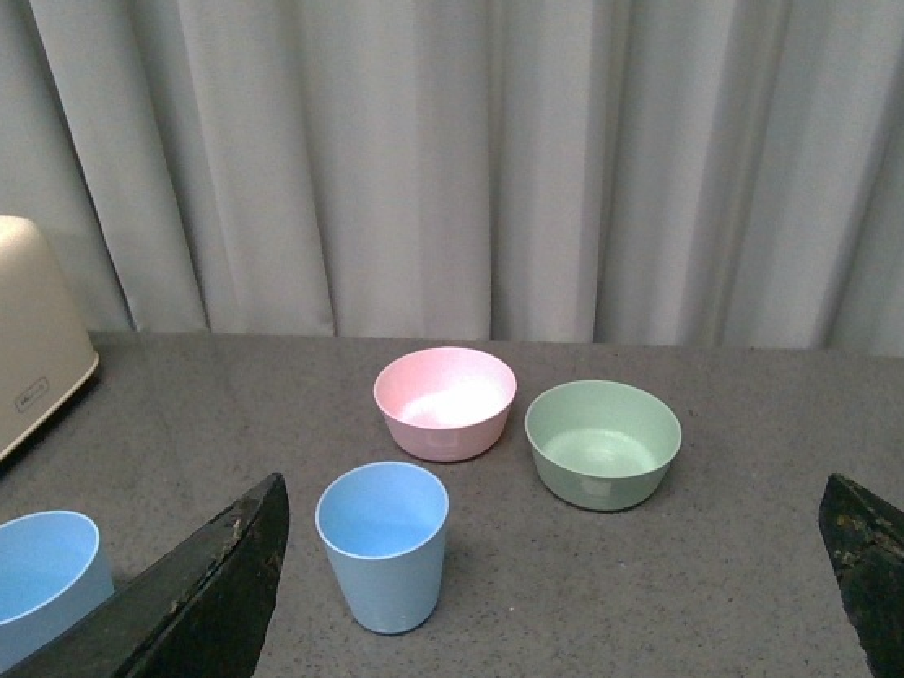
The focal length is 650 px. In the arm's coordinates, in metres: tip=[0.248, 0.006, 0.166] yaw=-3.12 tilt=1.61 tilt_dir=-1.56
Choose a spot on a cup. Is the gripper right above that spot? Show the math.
Cup: at (381, 517)
Going straight down, the gripper lands: below the image
Offset right in the image ≈ -0.083 m
Offset up in the image ≈ 0.237 m
Image right, in the arm's axes = (cos(yaw), sin(yaw)) = (cos(-3.12), sin(-3.12)) = (-1.000, -0.022)
Image up, in the arm's axes = (-sin(yaw), cos(yaw)) = (0.022, -1.000)
Move = offset right · image right + offset up · image up = -0.083 · (-1.000, -0.022) + 0.237 · (0.022, -1.000) = (0.088, -0.235) m
Goal = tip + move = (0.248, 0.006) + (0.088, -0.235) = (0.336, -0.229) m
Distance to move = √(0.088² + (-0.235)²) = 0.251 m
Lined up (within 0.02 m)? 0.251 ≥ 0.02, so no
